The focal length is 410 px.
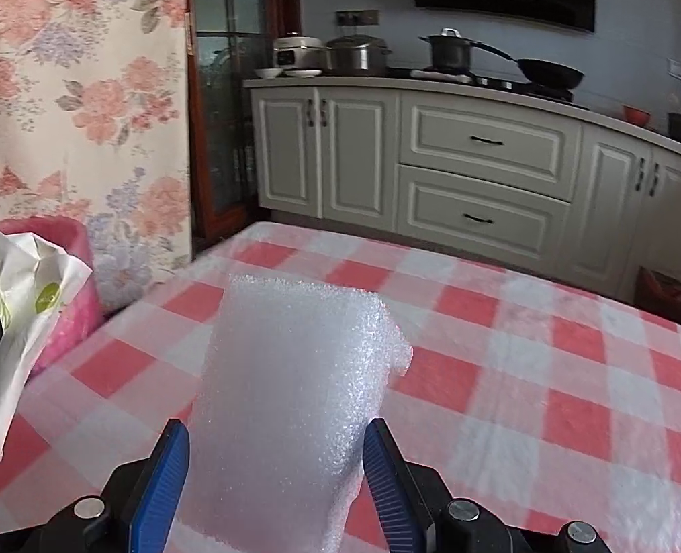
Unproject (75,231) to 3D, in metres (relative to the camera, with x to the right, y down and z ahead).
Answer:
(-0.270, -0.055, 0.366)

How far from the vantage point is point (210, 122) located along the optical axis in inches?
79.39

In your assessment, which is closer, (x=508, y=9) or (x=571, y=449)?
(x=571, y=449)

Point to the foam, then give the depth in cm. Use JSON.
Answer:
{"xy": [291, 403], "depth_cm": 10.7}

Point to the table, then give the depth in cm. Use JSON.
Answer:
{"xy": [573, 423], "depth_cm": 25.1}

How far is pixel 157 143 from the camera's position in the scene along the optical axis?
26.45 inches

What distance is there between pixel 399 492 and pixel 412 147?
5.649 feet

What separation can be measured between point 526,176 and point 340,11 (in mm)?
1427

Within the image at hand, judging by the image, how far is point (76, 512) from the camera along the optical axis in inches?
2.31

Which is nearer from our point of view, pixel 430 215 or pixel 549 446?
pixel 549 446

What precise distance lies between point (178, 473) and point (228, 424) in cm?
2.1

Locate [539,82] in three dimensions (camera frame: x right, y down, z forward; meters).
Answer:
(0.868, -0.837, 1.480)

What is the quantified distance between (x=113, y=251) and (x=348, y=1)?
2.09 meters

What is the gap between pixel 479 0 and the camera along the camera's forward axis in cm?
157.9

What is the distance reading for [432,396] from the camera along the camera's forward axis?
27.7 centimetres

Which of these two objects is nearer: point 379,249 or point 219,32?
point 379,249

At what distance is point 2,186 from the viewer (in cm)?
43.5

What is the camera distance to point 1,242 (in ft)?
0.41

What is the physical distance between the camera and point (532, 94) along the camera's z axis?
1.39 meters
